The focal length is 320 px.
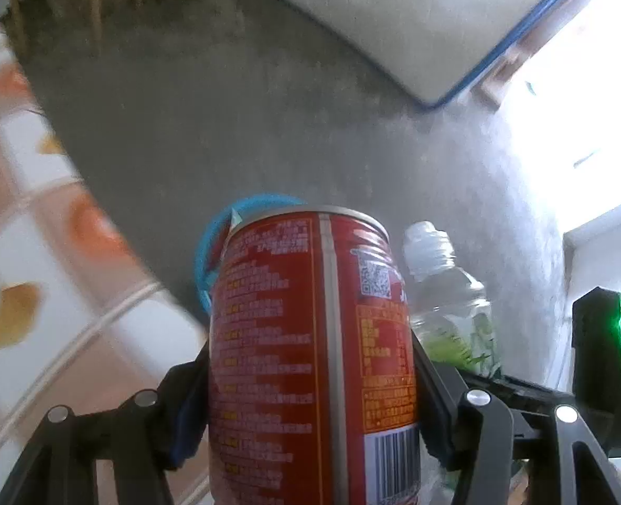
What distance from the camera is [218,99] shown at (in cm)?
81.3

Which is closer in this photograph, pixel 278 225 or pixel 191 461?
pixel 278 225

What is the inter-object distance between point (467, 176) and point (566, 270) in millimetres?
770

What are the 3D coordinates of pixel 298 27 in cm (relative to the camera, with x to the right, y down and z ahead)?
(-5.0, -91.7, 108.6)

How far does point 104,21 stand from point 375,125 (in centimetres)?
109.2

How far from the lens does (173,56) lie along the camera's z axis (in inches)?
32.12

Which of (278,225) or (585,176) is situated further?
(585,176)

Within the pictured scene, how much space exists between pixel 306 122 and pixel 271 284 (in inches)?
35.42

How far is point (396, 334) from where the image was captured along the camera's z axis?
0.081 metres

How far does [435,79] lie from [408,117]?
208mm

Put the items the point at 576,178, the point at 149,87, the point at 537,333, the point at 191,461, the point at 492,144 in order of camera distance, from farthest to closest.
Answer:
the point at 576,178, the point at 492,144, the point at 537,333, the point at 149,87, the point at 191,461

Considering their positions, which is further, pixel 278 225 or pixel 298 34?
pixel 298 34

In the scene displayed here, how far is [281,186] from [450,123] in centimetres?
86.4

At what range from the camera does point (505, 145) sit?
4.434 feet

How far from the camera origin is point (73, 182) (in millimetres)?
175

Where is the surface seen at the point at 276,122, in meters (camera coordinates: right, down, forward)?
(-0.096, -0.363, 0.850)

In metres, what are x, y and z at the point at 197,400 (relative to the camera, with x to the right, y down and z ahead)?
(-0.031, 0.040, 0.077)

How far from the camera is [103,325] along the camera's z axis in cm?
14.4

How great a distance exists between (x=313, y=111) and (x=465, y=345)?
0.876 m

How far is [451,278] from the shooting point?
230mm

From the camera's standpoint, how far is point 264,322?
2.96 inches

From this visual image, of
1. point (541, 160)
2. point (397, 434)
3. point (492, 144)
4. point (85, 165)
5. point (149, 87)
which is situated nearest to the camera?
point (397, 434)

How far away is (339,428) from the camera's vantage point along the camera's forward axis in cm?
6.3
